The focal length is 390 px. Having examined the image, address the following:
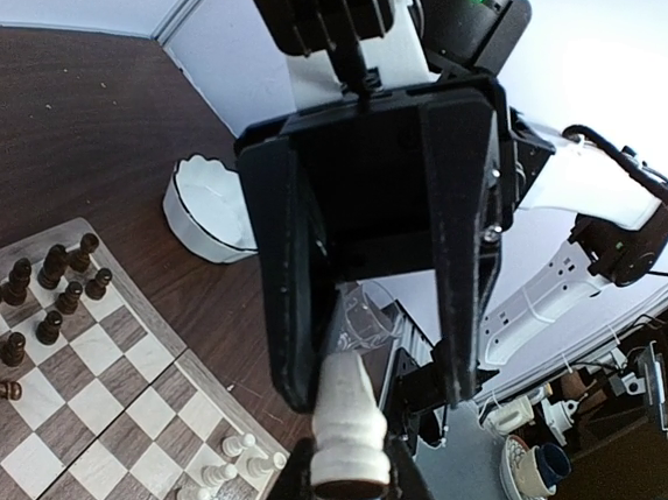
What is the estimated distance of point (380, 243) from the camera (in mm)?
147

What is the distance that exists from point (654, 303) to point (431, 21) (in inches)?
29.41

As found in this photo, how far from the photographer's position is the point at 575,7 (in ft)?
1.575

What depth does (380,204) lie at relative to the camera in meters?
0.139

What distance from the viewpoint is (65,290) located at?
21.9cm

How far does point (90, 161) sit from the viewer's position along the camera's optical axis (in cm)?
35.3

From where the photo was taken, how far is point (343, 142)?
0.405 feet

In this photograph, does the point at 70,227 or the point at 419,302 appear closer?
the point at 70,227

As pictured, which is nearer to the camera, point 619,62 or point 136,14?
point 619,62

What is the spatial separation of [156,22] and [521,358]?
97.7 cm

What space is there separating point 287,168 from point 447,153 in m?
0.046

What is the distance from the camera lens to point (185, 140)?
1.702ft

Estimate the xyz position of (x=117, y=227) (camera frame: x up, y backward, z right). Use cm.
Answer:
(2.1, -33.9, -20.9)

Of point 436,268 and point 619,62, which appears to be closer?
point 436,268

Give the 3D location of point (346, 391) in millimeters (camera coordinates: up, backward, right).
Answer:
(-31, -83, 3)

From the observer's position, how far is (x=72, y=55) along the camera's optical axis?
40.5 cm

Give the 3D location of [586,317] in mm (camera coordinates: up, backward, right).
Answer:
(-132, -652, 495)

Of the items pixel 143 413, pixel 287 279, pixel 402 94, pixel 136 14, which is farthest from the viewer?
pixel 136 14

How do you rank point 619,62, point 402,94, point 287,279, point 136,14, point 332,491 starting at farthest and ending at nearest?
1. point 136,14
2. point 619,62
3. point 402,94
4. point 287,279
5. point 332,491

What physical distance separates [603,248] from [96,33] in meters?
0.749

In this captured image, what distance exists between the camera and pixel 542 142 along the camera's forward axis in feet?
0.727

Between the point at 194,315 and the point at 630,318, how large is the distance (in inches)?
29.50

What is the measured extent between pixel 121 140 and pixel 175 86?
0.220 meters
